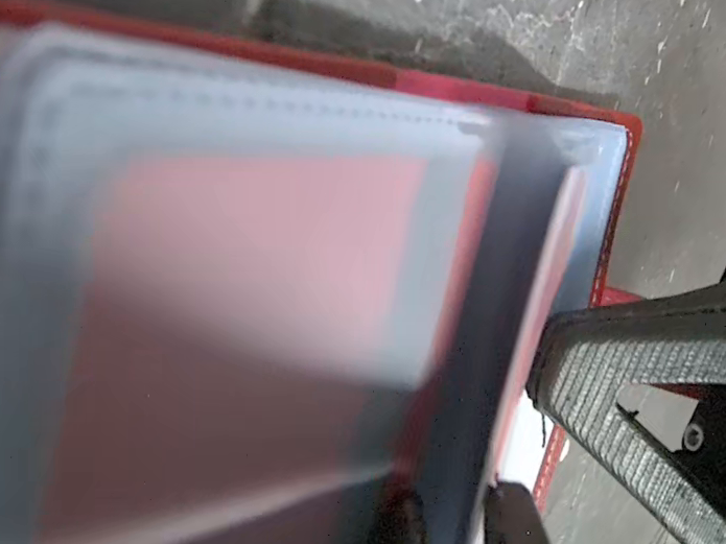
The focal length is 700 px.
Operator: Okay, pixel (510, 507) versus pixel (257, 41): which one's closer to the camera?
Robot: That's pixel (257, 41).
Operator: I need to know: is pixel (391, 49) over 0.13m from the camera? (Y/N)
Robot: N
Operator: i need the depth for pixel (561, 491)
[metres]
Robot: Looks like 0.231m.
Operator: Tell me if pixel (308, 349) is nearer to the camera than 0.034m. (Y/N)
Robot: N
